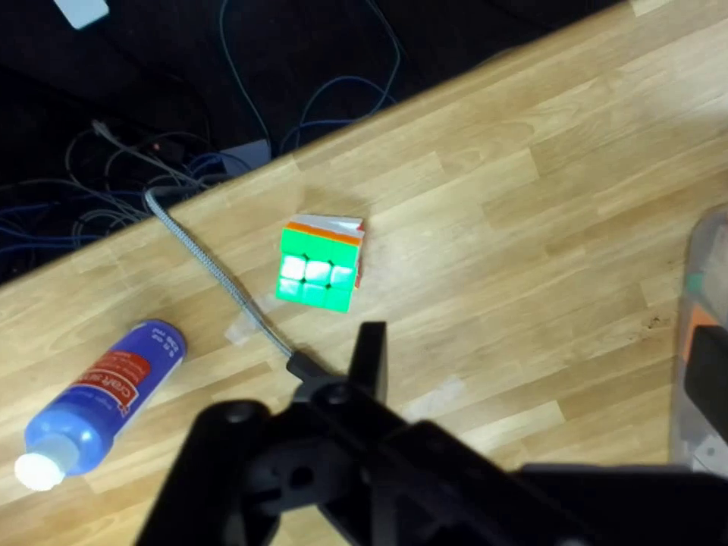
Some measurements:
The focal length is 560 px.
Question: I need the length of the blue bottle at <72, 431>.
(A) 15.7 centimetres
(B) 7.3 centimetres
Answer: (A) 15.7 centimetres

